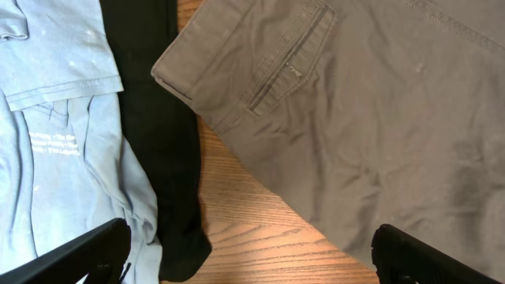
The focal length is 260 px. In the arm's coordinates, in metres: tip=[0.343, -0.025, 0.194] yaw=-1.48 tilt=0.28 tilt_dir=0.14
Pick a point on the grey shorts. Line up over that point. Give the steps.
Grey shorts: pixel (344, 89)
Spot straight below the gripper: (255, 141)
Error right in the image ~ 0.097 m
Error up in the image ~ 0.059 m
Image right, in the arm's axes = (cos(yaw), sin(yaw)) = (cos(-1.48), sin(-1.48)) = (0.091, -0.996)
Image up, in the arm's axes = (-sin(yaw), cos(yaw)) = (0.996, 0.091)
Move = error right * image right + error up * image up = 0.097 * (0.091, -0.996) + 0.059 * (0.996, 0.091) = (0.068, -0.091) m
New position = tip + move = (0.343, -0.025) + (0.068, -0.091) = (0.411, -0.116) m
Length of the move = sqrt(0.068**2 + (-0.091)**2) = 0.114 m
Lined up before the move (within 0.02 m)? 0.114 >= 0.02, so no
